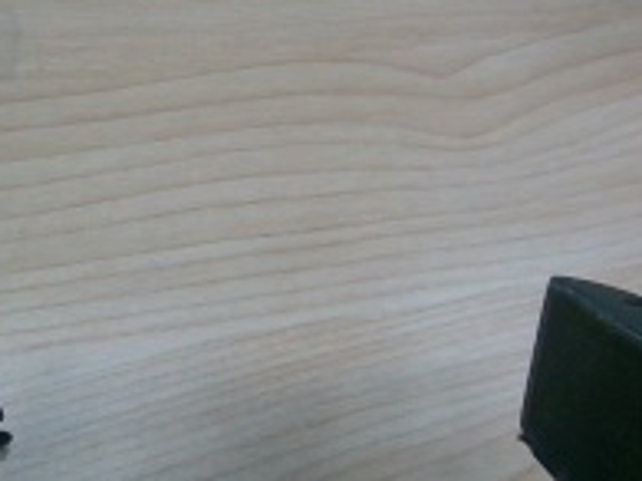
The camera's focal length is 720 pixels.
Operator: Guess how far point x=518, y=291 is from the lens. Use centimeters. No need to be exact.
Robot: About 17 centimeters from the camera.
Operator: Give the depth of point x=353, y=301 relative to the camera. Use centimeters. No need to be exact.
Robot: Depth: 16 centimeters.
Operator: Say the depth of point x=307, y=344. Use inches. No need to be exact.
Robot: About 6 inches.
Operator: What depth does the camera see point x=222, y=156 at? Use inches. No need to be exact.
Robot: Approximately 7 inches.
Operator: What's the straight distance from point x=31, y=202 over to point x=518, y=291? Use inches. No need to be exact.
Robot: Best guess: 4 inches.
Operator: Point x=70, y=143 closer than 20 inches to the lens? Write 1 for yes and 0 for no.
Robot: 1
